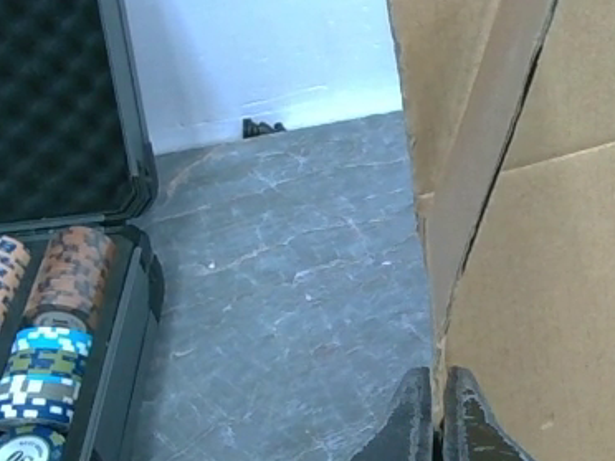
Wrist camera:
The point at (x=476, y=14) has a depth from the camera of 15 centimeters.
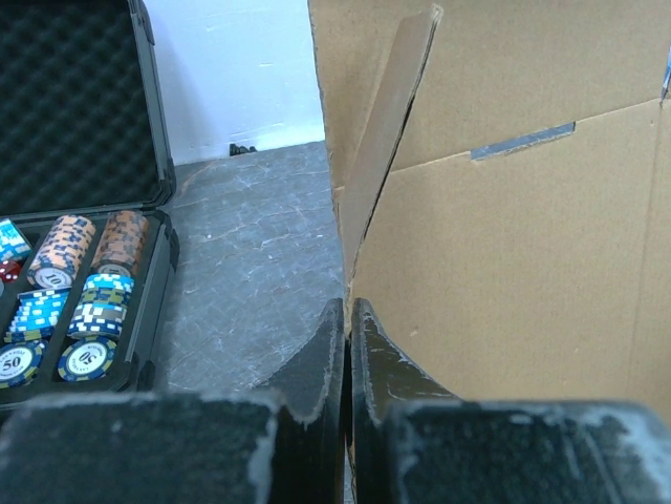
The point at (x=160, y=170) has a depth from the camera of 47 centimeters.
